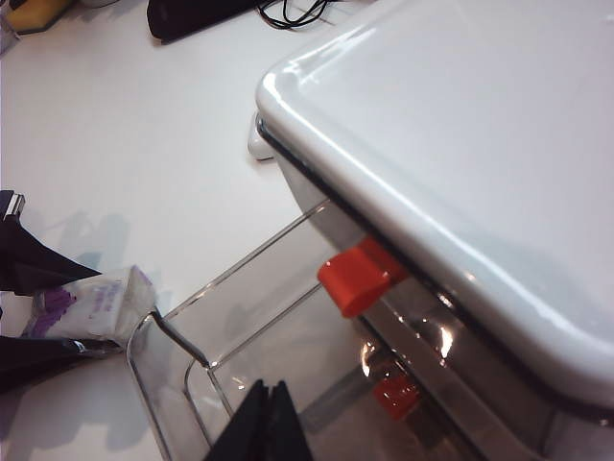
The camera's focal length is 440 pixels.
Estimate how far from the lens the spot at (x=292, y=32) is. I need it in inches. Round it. 20 inches
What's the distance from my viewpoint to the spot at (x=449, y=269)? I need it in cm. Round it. 8 centimetres
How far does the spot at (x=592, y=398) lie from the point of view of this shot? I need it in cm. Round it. 7 centimetres
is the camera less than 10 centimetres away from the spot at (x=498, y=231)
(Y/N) Y
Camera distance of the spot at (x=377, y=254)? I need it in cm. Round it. 12 centimetres
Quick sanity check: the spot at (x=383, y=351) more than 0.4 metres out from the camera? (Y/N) N
